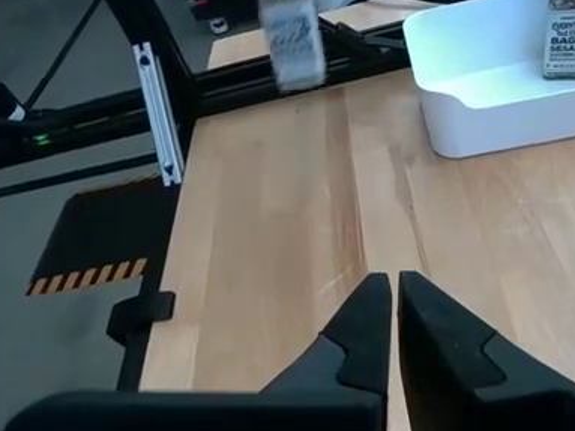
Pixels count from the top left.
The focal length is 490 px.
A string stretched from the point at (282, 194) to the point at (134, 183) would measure 159.2 cm.
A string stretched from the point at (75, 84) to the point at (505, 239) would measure 273.4 cm.
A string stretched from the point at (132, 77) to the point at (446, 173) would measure 238.9 cm.
